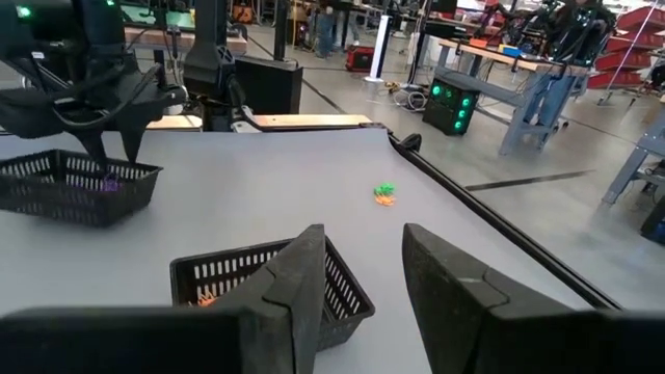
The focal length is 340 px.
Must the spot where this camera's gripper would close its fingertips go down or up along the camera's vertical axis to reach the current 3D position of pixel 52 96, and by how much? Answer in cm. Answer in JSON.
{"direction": "up", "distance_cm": 10.4}

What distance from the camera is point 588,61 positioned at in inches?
126.63

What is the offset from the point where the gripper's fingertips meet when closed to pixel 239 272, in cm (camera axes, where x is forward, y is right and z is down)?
(22.0, -10.1, 6.8)

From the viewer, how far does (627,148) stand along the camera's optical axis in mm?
3864

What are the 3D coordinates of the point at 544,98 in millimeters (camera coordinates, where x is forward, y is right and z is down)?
(3184, 2012, -816)

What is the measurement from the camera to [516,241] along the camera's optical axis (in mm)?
488

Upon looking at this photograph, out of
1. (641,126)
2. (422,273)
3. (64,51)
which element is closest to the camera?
(422,273)

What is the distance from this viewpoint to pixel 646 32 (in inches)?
185.80

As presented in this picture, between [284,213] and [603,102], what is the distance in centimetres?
727.1

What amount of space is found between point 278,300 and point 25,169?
494 millimetres

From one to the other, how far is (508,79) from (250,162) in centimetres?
379.7

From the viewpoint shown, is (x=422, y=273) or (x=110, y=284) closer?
(x=422, y=273)

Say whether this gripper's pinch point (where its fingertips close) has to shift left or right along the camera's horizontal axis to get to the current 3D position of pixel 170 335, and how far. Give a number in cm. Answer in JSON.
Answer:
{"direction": "left", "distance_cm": 2.7}

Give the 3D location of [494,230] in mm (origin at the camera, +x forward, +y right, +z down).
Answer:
(514, 246, 70)

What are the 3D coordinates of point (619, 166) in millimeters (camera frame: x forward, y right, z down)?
(3294, 2820, -172)

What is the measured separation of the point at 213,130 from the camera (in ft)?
2.07

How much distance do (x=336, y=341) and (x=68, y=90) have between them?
1.167 feet

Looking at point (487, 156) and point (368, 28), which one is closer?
point (487, 156)

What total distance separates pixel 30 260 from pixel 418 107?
3.93 m

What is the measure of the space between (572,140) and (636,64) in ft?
7.68

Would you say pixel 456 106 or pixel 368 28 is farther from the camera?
pixel 368 28

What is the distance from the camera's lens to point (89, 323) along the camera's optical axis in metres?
0.03

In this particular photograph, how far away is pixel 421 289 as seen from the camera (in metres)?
0.09

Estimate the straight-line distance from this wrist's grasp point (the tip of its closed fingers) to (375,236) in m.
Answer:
0.36

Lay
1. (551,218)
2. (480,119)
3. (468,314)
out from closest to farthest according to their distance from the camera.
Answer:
1. (468,314)
2. (551,218)
3. (480,119)

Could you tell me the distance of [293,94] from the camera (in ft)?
8.42

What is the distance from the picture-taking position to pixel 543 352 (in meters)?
0.05
